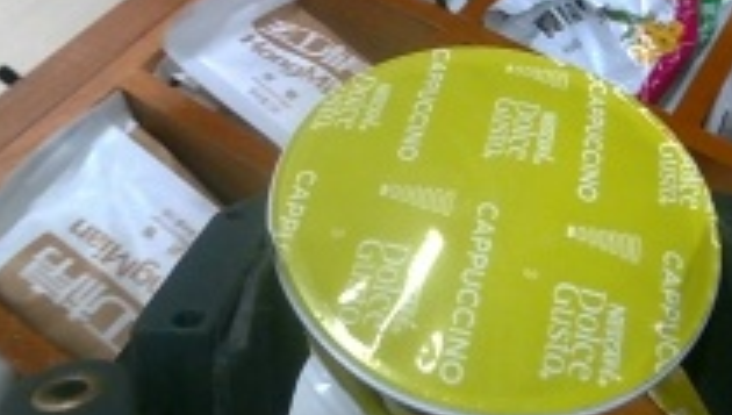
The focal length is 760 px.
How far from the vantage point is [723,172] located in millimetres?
179

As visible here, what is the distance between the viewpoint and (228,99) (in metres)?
0.19

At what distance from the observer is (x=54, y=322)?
16.9 centimetres

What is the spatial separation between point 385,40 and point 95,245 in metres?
0.10

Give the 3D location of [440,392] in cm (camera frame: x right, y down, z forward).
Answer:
(0.8, 1.8, 7.5)

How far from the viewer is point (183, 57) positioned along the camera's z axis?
7.64 inches

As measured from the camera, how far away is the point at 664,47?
21.0cm

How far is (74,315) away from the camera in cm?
17.1

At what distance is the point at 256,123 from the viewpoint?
0.19 meters

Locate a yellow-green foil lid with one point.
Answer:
(500, 214)

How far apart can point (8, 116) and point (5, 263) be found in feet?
0.13

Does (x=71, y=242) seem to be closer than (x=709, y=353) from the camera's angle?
No

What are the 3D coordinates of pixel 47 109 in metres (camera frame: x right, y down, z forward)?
(-0.077, -0.024, 0.189)

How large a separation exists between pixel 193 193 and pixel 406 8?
0.08m

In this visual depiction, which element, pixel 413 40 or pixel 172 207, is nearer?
pixel 172 207

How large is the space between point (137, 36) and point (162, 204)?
48 mm

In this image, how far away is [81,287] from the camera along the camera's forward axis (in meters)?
0.17

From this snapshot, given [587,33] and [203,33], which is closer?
[203,33]
